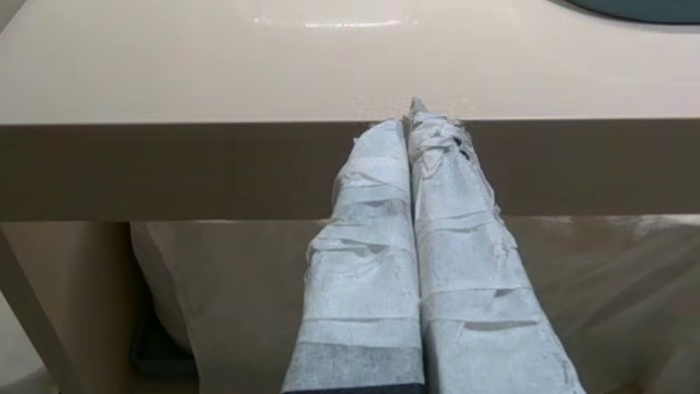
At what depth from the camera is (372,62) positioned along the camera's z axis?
18.14 inches

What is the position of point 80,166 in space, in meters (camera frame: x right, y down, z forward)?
(-0.185, -0.021, 0.437)

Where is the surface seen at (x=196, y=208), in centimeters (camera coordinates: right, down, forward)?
(-11.3, 0.9, 47.0)

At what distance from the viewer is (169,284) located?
2.333 feet

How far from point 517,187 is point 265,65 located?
0.20 meters

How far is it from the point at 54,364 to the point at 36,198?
9.76 inches

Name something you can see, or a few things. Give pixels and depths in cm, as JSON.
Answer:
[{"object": "counter", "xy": [332, 38], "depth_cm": 48.5}]

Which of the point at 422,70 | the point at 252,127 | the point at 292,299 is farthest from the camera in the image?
the point at 292,299

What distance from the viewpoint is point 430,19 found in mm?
505

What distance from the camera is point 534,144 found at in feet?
1.37

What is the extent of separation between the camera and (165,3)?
1.740 feet

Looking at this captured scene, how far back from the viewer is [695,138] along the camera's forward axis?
1.375 ft

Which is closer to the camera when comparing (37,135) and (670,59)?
(37,135)

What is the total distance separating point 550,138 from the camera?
0.42 m

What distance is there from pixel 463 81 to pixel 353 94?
78 millimetres

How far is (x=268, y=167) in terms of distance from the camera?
43.7 cm

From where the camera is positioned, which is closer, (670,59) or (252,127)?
(252,127)

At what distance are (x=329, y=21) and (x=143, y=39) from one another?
14.6 centimetres
